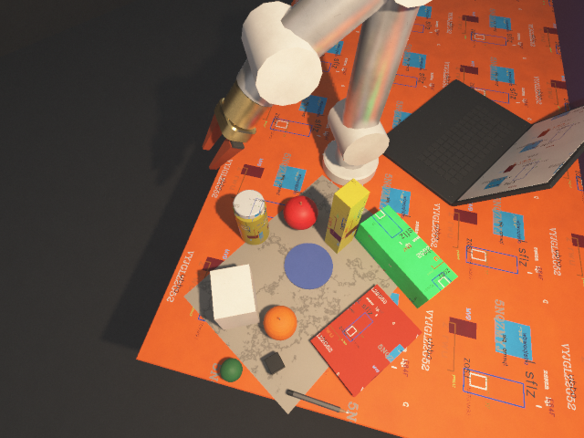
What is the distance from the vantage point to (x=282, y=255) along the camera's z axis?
0.737 m

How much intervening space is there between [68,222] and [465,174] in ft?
5.607

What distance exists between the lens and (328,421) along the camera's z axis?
127.2 cm

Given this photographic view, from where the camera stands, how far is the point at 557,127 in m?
0.767

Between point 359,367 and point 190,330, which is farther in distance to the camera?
point 190,330

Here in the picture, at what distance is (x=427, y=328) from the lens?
0.668m

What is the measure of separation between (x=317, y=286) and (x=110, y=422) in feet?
3.610

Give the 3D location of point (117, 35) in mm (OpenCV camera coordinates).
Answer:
(-1176, -1237, 2326)

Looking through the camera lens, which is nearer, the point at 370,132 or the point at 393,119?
the point at 370,132

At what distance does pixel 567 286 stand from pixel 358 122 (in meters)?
0.543

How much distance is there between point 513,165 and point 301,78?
0.528 metres

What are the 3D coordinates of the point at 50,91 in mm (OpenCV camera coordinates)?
(-1448, -764, 2074)

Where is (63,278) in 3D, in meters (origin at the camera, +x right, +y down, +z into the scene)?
(-1.010, 0.264, 1.527)

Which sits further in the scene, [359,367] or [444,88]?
[444,88]

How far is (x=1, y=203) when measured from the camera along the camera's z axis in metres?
1.707

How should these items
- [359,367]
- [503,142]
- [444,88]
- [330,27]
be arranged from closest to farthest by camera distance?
[330,27] → [359,367] → [503,142] → [444,88]

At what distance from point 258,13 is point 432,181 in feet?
1.751

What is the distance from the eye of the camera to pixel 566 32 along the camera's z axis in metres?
1.043

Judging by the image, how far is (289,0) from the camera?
8.246ft

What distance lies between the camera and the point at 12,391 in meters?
1.317

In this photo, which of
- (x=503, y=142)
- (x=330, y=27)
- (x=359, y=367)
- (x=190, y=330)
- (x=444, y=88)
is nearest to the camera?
(x=330, y=27)

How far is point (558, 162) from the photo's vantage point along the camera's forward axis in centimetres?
62.3

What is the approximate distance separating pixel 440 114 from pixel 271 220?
1.760ft
